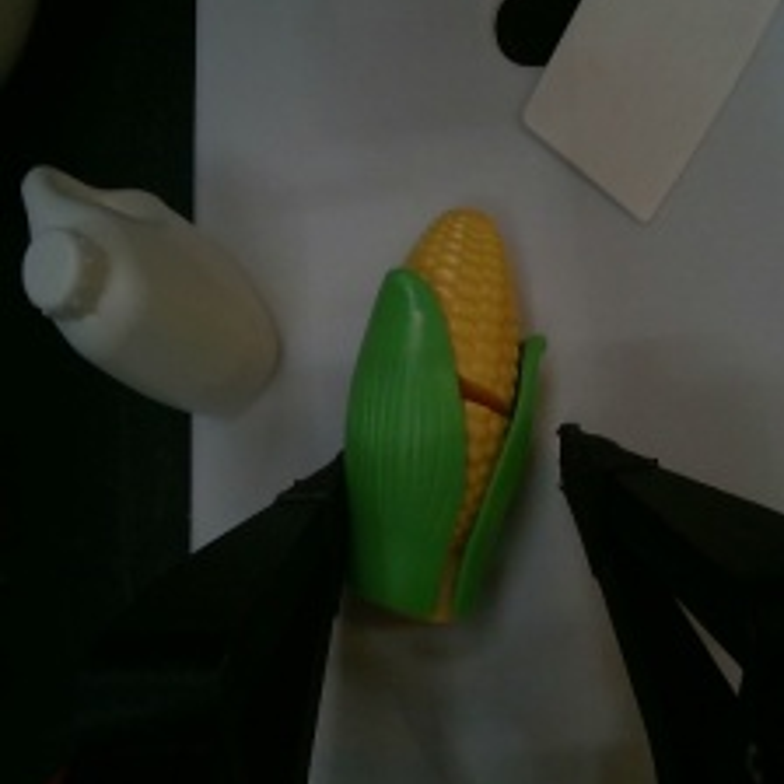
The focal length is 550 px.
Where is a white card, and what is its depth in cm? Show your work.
Location: (666, 85)
Edge pixels: (585, 0), (733, 79)
Size in pixels = sqrt((733 - 585)^2 + (79 - 0)^2) = 168 px
Actual size: about 4.9 cm
Depth = focal length * actual size / size in pixels = 550 * 4.9 / 168 = 16.0 cm
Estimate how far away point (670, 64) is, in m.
0.167
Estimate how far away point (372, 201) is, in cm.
16.4
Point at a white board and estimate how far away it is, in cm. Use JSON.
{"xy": [313, 138], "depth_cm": 16.6}
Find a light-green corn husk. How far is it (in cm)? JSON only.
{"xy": [411, 453], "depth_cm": 12.1}
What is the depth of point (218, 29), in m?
0.169
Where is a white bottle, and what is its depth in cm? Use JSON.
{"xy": [145, 278], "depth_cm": 10.9}
